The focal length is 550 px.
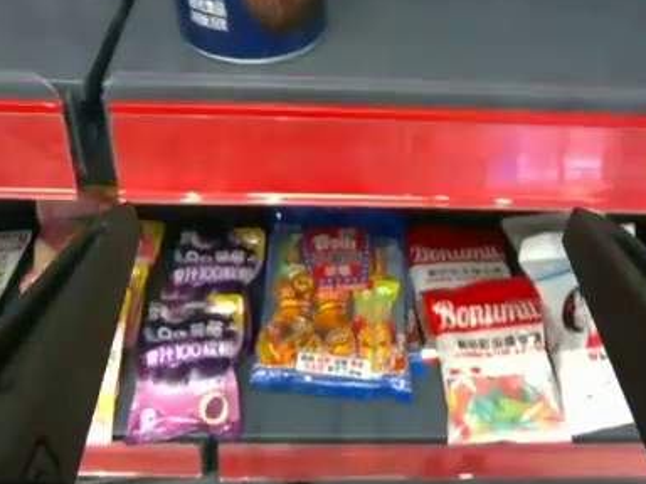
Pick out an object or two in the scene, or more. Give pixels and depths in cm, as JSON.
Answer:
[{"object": "candy bags", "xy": [332, 311], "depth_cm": 55.6}]

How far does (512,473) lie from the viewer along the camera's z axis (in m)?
0.535

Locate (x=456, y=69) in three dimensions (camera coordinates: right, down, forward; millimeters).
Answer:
(54, -69, 222)

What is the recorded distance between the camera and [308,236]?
60.7 centimetres

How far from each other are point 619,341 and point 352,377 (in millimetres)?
433

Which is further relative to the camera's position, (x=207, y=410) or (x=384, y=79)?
(x=207, y=410)

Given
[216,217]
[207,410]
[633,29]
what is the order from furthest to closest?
[216,217], [207,410], [633,29]

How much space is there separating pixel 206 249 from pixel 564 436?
0.412m

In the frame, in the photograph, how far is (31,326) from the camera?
8.6cm

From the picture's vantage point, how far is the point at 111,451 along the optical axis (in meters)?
0.495

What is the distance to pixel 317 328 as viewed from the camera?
545mm

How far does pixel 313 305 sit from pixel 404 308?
98mm

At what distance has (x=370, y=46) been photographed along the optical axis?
0.769ft

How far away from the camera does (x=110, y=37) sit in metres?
0.237

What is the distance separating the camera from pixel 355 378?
0.521 meters

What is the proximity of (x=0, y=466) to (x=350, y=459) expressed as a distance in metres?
0.482

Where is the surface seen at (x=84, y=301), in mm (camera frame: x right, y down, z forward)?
(-41, 10, 93)

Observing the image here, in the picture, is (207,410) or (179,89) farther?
(207,410)
